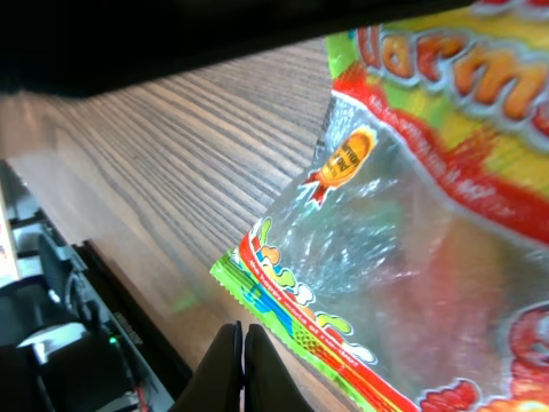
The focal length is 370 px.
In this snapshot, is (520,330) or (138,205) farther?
(138,205)

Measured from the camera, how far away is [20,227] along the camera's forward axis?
6.492ft

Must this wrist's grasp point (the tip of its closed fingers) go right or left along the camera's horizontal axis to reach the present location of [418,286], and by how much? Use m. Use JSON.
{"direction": "right", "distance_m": 0.058}

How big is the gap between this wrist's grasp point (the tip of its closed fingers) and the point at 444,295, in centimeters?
7.4

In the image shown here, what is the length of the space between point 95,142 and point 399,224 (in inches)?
11.17

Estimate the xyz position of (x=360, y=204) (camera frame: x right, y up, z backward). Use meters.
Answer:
(0.032, 0.001, -0.142)

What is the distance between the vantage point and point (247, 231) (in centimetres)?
20.0

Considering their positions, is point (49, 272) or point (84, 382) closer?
point (84, 382)

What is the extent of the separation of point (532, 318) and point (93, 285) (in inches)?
14.31

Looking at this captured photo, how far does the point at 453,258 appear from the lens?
0.406 ft

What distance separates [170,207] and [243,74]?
11.8 centimetres

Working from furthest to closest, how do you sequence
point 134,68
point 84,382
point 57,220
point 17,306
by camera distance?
point 17,306 → point 57,220 → point 84,382 → point 134,68

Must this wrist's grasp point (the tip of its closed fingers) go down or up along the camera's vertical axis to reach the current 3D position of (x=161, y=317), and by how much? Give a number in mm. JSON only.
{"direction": "down", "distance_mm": 63}

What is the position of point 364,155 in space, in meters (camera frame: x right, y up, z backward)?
(0.032, 0.018, -0.136)

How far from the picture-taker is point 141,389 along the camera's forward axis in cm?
30.5

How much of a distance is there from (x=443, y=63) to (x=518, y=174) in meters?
0.04

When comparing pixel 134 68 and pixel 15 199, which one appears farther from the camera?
pixel 15 199

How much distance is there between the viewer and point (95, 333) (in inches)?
13.07

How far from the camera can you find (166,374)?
11.69 inches

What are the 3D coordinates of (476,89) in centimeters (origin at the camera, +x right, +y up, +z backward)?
(5.4, 3.1, -10.5)

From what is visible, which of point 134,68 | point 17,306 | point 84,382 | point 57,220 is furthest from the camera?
point 17,306

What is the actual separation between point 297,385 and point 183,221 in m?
0.12

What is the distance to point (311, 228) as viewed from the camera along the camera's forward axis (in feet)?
0.52

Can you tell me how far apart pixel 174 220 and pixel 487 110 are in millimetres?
200

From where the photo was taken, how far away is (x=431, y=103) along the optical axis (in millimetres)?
114

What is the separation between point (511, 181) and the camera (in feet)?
0.35

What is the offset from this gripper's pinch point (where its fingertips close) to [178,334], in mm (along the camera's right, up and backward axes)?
(-71, -72, -207)
